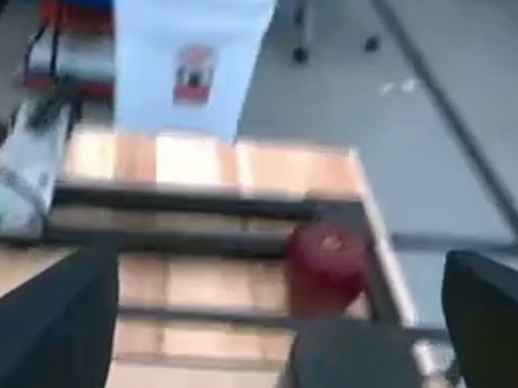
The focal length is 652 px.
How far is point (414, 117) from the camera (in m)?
2.362
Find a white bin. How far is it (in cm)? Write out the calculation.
Position in the image: (189, 27)
Edges: (112, 19), (261, 40)
Size in pixels = sqrt((261 - 112)**2 + (40 - 19)**2) = 150 px
Physical size ~ 38.3 cm
Depth = focal length * physical size / size in pixels = 652 * 38.3 / 150 = 166.5 cm
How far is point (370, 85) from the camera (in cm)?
250.6
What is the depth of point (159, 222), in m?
0.600
